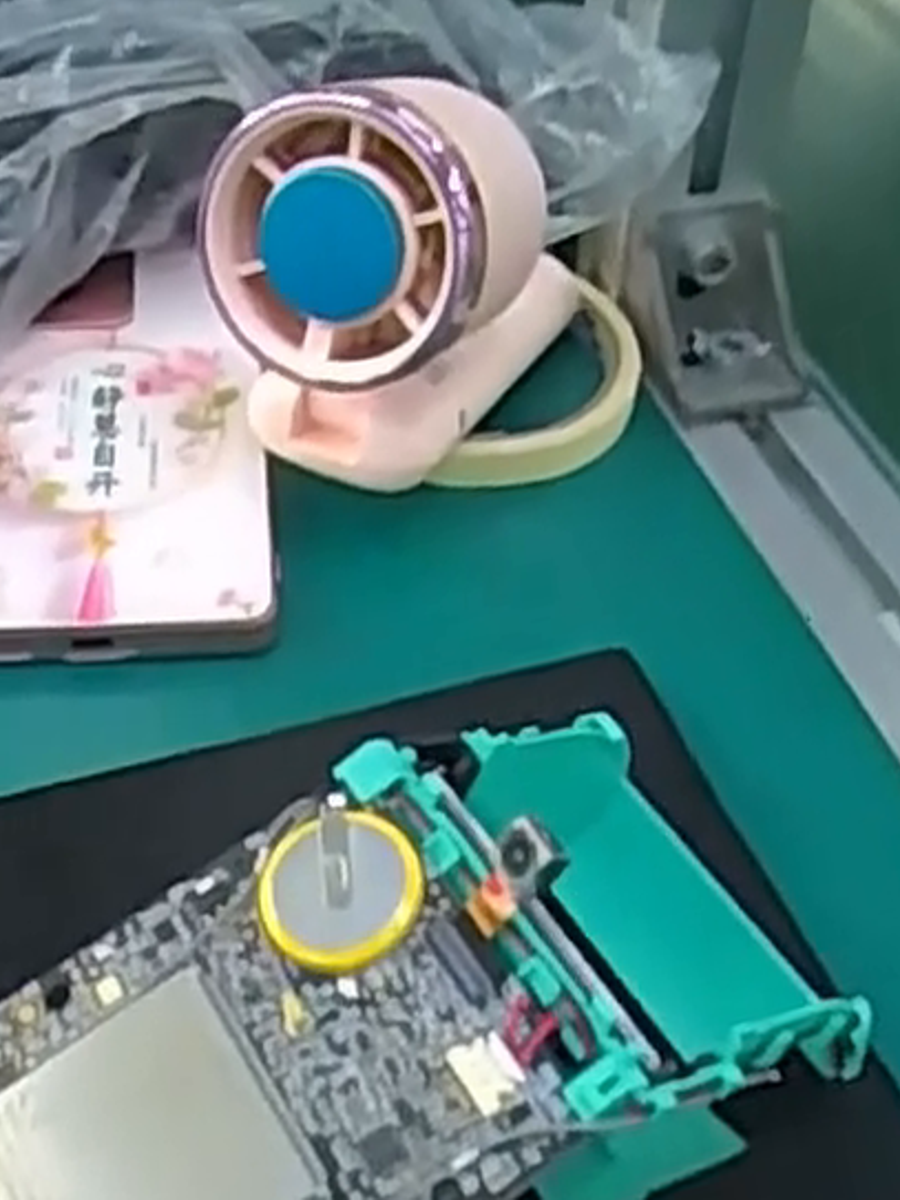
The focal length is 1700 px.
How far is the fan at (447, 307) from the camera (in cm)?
37.3
